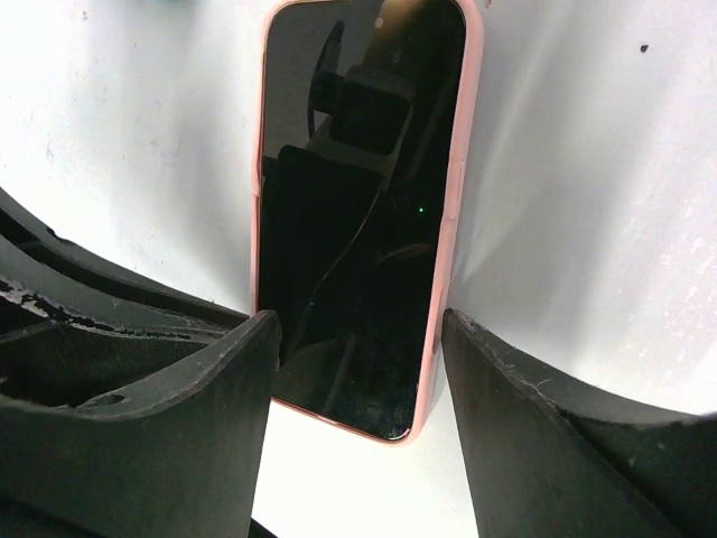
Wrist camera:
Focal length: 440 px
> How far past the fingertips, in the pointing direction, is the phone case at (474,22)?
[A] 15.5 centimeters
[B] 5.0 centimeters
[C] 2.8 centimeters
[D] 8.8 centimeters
B
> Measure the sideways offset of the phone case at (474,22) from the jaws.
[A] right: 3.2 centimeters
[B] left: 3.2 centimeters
A
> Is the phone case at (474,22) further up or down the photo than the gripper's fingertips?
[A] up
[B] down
A
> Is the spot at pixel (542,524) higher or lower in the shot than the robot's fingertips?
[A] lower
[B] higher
A
